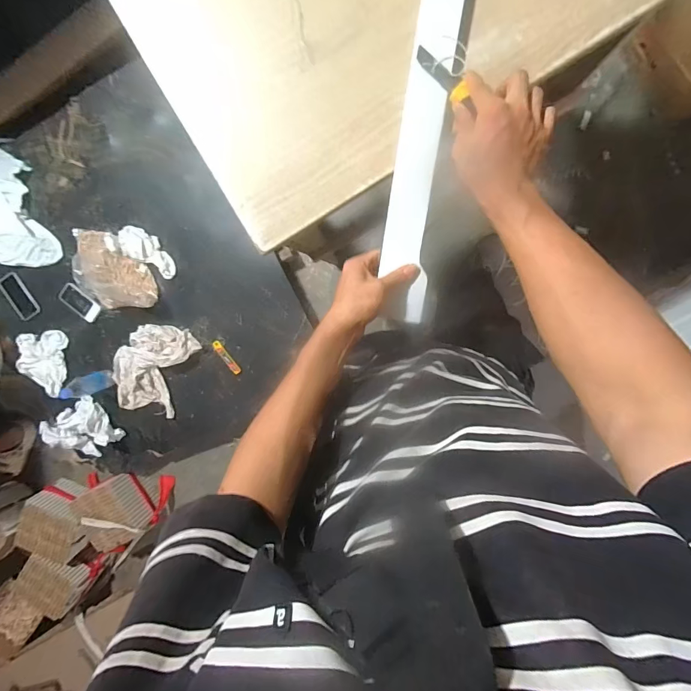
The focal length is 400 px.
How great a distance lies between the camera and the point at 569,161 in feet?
4.220

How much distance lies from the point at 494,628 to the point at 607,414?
0.197m

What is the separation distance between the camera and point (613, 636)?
17.2 cm

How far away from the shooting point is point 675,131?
1.189 meters

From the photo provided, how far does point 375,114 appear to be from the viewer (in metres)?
0.482

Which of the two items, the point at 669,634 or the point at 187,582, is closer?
the point at 669,634

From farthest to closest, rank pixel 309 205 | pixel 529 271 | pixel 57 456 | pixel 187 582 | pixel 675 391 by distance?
1. pixel 57 456
2. pixel 309 205
3. pixel 529 271
4. pixel 187 582
5. pixel 675 391

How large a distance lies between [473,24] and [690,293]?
3.297 feet

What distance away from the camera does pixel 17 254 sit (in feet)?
4.363

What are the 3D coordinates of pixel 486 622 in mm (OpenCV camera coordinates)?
(66, 130, 185)

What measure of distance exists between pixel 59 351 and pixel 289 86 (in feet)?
4.382

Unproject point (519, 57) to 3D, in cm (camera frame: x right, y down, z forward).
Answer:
(19.9, -32.8, 45.1)

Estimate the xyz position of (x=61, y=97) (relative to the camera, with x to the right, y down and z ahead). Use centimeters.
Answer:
(-91.8, -80.1, 127.9)

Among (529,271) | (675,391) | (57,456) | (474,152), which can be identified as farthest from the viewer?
(57,456)

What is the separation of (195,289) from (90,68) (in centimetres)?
74.9

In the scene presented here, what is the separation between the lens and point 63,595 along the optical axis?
1.441m

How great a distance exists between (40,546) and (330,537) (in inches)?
63.17

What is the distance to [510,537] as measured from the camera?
0.225 metres

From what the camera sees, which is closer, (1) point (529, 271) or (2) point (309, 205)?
(1) point (529, 271)

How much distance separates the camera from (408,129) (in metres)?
0.469

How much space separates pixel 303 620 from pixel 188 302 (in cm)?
131.8

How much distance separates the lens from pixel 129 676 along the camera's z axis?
0.237 m
